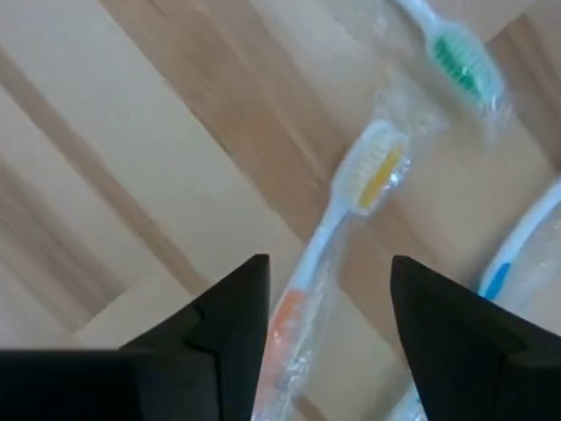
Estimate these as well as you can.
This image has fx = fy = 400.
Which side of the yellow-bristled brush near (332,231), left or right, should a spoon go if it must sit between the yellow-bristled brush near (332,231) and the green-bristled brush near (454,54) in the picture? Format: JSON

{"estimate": "right"}

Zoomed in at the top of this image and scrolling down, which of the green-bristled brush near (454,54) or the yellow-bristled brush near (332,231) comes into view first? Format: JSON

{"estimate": "the green-bristled brush"}

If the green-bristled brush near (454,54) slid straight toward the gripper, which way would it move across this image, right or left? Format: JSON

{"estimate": "left"}

